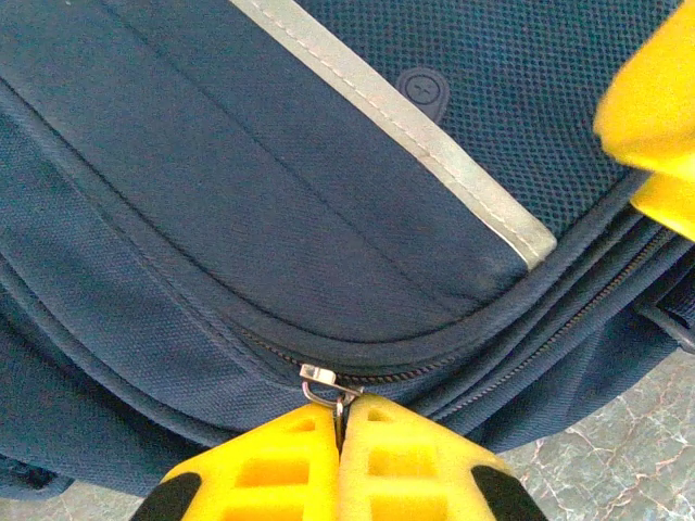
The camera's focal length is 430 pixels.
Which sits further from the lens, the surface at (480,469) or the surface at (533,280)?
the surface at (533,280)
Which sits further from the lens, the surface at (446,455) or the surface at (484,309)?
the surface at (484,309)
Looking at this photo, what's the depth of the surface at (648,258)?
about 11.5cm
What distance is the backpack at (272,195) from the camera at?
about 10.0cm
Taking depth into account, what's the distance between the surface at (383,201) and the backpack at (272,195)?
about 2.6cm
